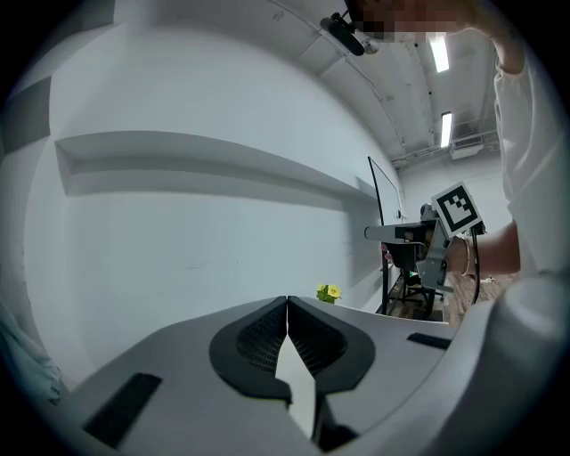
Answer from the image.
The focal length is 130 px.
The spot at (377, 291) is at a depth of 1434 mm.
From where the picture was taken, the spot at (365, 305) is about 1202 mm away.
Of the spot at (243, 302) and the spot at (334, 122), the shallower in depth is the spot at (243, 302).
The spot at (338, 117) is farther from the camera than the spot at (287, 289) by 423 mm.
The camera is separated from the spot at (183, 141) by 355 mm.
